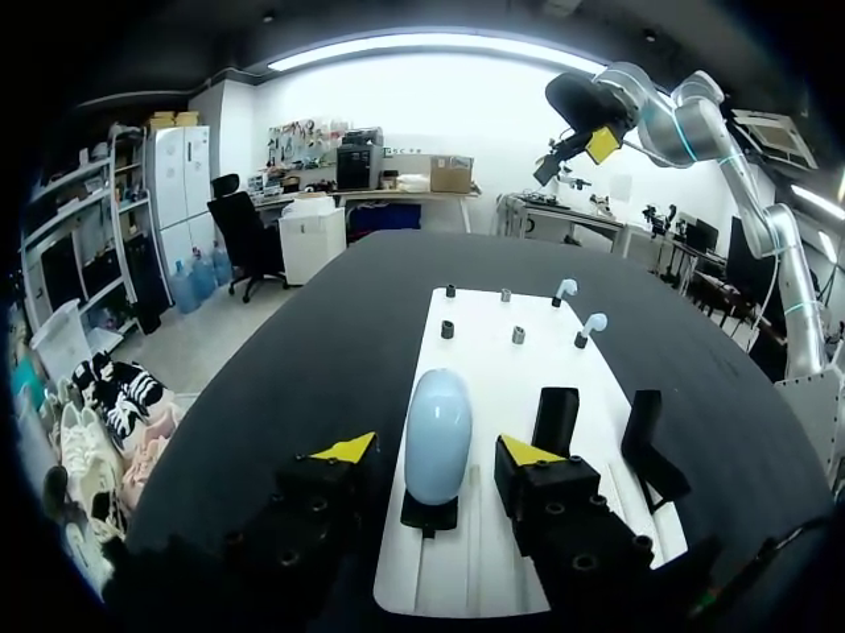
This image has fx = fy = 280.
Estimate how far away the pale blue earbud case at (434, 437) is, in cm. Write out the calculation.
Real size ≈ 2.2 cm
Endpoints: (405, 437), (472, 437)
Apparent size = 472 - 405 = 67 px
Depth = focal length * real size / apparent size = 280 * 2.2 / 67 = 9.2 cm
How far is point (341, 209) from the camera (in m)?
2.045
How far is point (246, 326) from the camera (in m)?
1.633
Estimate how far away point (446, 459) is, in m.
0.084
